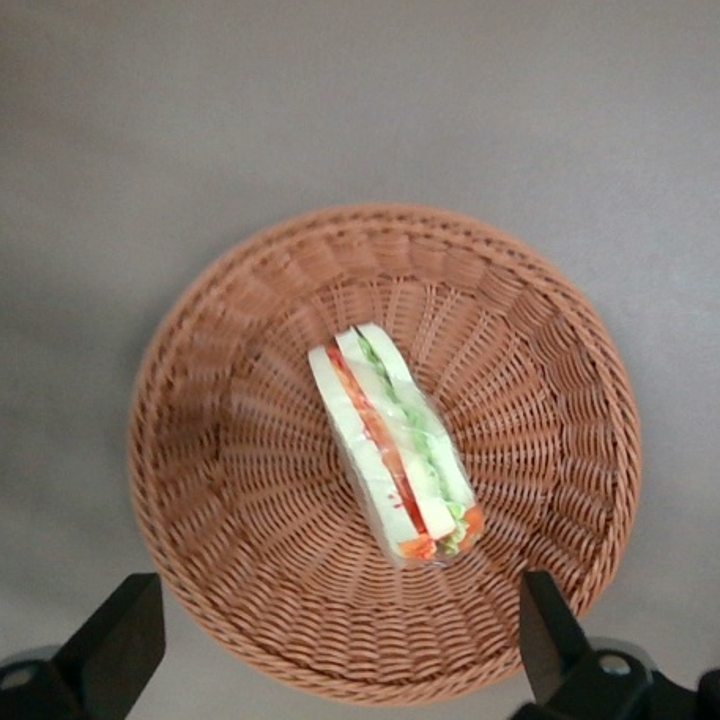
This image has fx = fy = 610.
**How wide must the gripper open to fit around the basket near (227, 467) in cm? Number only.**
29.2

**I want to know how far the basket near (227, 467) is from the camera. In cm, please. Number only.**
39.5

